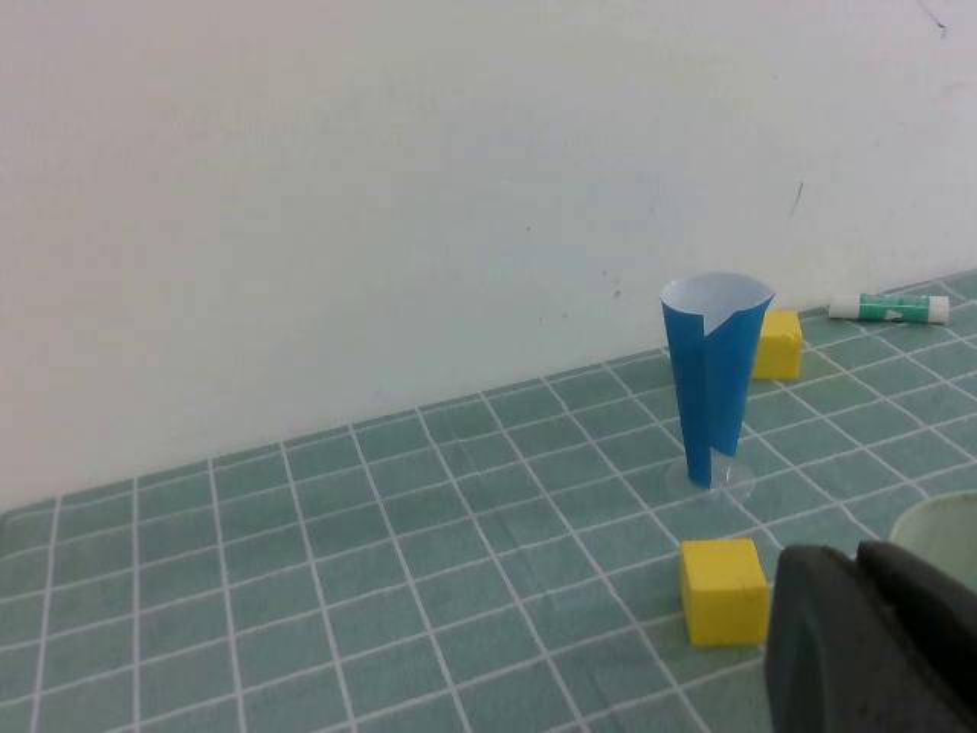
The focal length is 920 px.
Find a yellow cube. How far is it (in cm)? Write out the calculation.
Position in the image: (724, 581)
Edge pixels: (725, 539), (725, 645)
Apparent size = 645 − 539 = 106 px
Real size ≈ 5.2 cm
Depth = focal length × real size / apparent size = 920 × 5.2 / 106 = 45.1 cm
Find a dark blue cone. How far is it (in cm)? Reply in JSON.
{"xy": [713, 312], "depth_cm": 52.8}
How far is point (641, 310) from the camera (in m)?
0.73
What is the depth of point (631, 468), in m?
0.61
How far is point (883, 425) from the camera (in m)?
0.62
